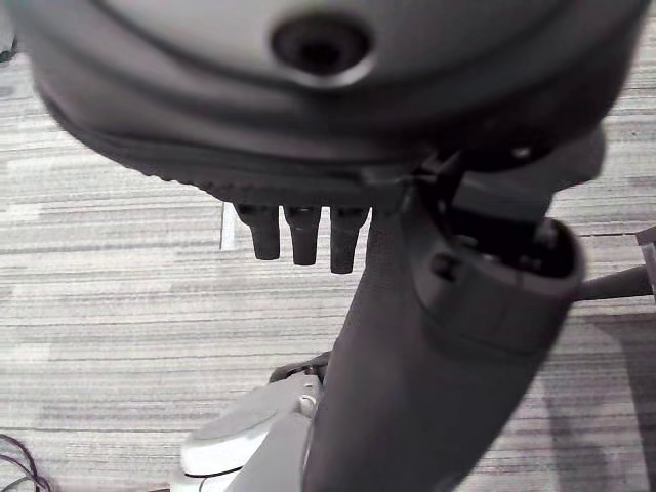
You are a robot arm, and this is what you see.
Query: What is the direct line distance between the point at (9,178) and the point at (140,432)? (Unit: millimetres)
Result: That's roughly 555 mm.
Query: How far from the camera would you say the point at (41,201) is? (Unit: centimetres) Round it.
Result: Close to 58 cm.
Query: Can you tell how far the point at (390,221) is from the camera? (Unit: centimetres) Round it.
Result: Around 8 cm.
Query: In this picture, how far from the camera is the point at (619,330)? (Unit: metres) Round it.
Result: Roughly 0.55 m from the viewpoint.
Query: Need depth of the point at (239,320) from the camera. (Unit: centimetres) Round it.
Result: 52 cm or so.
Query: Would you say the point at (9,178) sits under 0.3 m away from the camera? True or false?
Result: False
